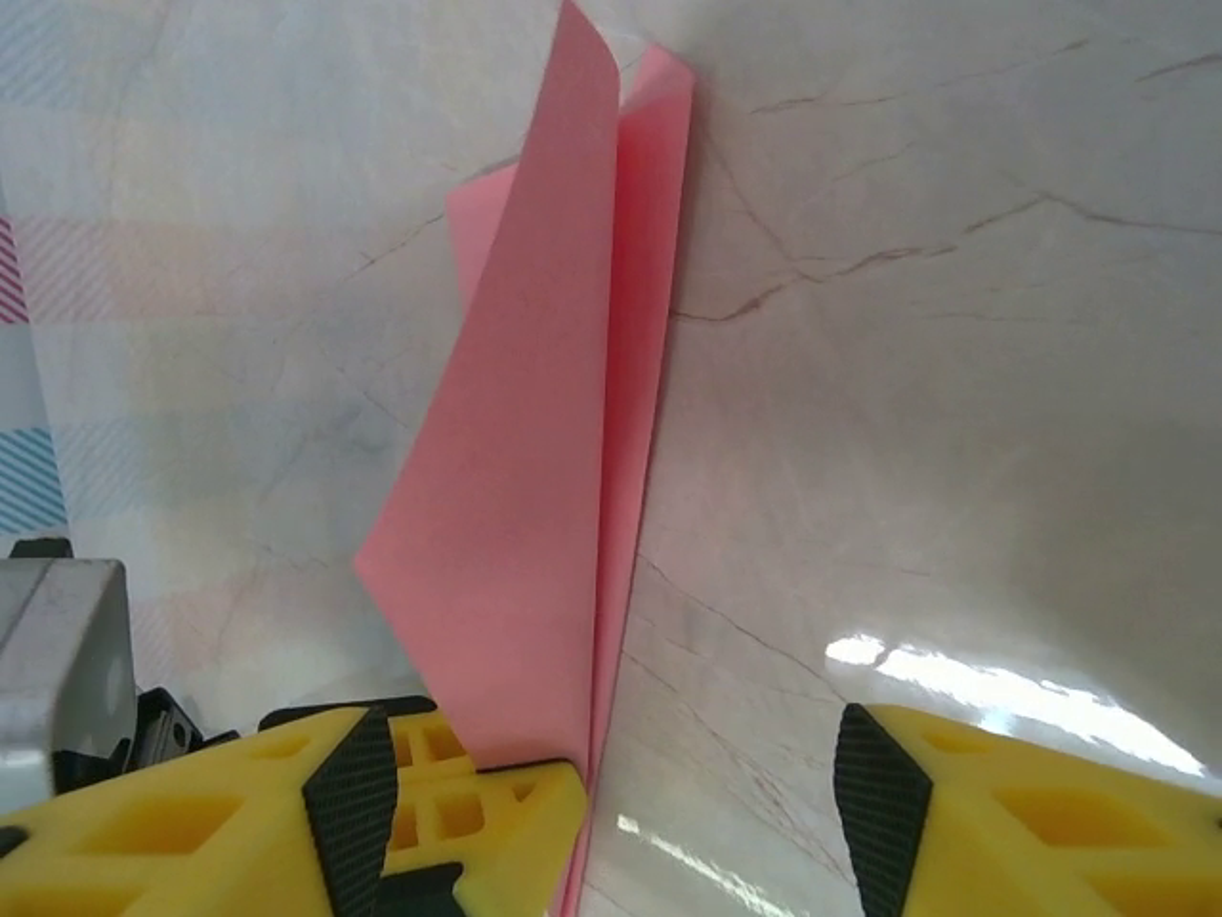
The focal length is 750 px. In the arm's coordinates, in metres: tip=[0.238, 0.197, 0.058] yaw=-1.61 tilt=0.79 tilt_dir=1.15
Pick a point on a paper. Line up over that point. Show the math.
Paper: pixel (499, 554)
Where the gripper would land: (819, 620)
Error right in the image ≈ -0.048 m
Error up in the image ≈ 0.009 m
Image right, in the arm's axes = (cos(yaw), sin(yaw)) = (cos(-1.61), sin(-1.61)) = (-0.039, -0.999)
Image up, in the arm's axes = (-sin(yaw), cos(yaw)) = (0.999, -0.039)
Move = error right × image right + error up × image up = -0.048 × (-0.039, -0.999) + 0.009 × (0.999, -0.039) = (0.011, 0.048) m
Goal = tip + move = (0.238, 0.197) + (0.011, 0.048) = (0.249, 0.245) m
Length of the move = √(0.011² + 0.048²) = 0.049 m
Lined up to begin with (within 0.02 m)? 0.049 ≥ 0.02, so no
